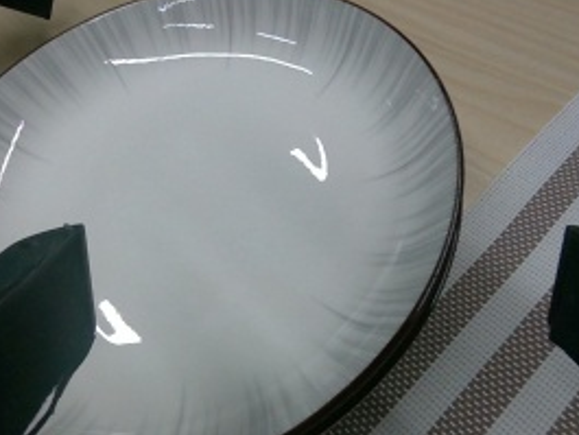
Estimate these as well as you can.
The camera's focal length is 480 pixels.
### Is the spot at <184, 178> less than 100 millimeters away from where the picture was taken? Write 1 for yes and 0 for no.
0

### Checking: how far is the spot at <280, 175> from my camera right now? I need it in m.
0.185 meters

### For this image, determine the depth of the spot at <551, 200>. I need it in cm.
17.2 centimeters

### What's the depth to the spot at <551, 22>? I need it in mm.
219 millimeters

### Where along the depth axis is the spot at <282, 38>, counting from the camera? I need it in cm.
18.7 centimeters

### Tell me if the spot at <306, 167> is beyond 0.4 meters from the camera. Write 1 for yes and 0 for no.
0

